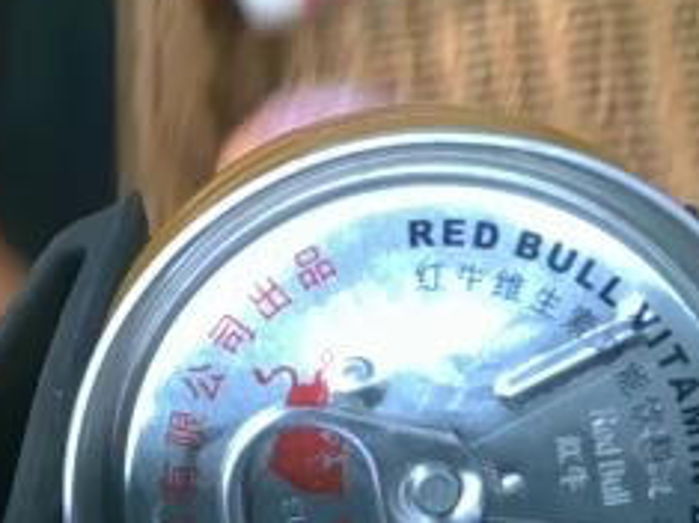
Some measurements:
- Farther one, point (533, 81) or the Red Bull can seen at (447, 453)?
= point (533, 81)
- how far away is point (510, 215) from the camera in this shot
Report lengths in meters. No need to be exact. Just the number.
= 0.08
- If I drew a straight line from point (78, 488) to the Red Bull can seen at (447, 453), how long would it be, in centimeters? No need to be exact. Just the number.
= 3
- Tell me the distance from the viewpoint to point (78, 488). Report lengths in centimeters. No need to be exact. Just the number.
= 8
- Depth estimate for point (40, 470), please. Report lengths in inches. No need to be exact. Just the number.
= 3
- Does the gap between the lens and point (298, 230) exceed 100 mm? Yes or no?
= No.
